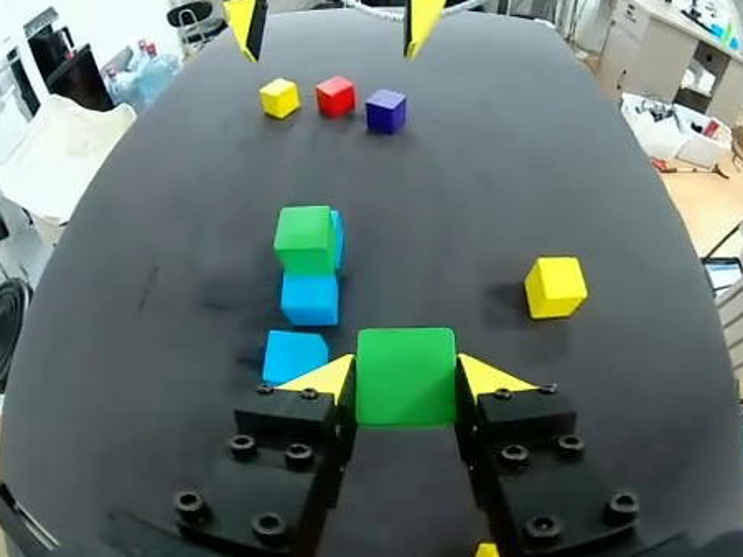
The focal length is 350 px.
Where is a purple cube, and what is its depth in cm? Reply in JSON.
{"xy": [386, 106], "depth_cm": 31.7}
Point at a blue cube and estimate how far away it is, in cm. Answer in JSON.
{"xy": [310, 295], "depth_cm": 19.9}
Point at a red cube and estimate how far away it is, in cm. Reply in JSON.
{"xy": [335, 96], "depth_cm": 33.5}
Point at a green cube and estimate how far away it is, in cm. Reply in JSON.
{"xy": [406, 365], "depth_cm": 10.2}
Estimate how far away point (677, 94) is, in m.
1.530
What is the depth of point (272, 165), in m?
0.311
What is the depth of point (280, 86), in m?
0.343
